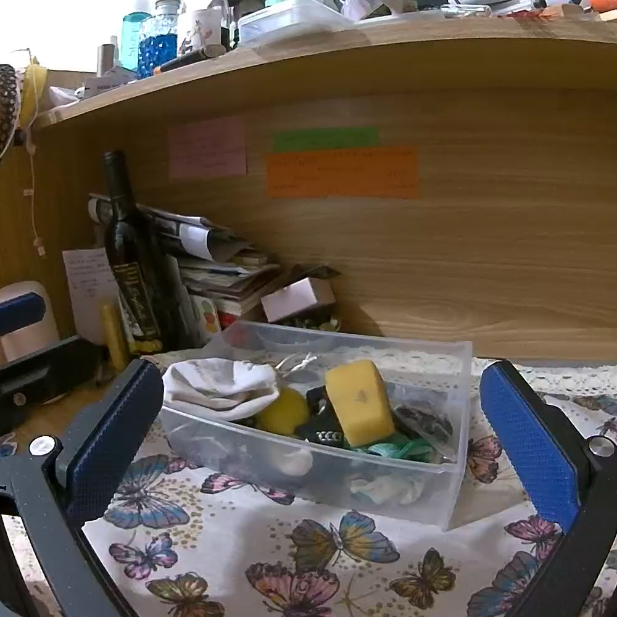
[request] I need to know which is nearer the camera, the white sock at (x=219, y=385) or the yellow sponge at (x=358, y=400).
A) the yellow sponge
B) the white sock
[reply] A
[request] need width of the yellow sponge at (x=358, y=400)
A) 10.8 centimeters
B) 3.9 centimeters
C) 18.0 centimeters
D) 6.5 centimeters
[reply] B
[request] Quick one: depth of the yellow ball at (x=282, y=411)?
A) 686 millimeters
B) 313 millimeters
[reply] B
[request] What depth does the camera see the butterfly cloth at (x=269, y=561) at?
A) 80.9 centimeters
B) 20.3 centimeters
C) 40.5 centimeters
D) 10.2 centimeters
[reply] B
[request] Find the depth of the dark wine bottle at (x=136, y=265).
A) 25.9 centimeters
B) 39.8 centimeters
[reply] B
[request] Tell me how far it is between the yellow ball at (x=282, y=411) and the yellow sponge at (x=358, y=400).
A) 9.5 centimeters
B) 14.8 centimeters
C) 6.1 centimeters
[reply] A
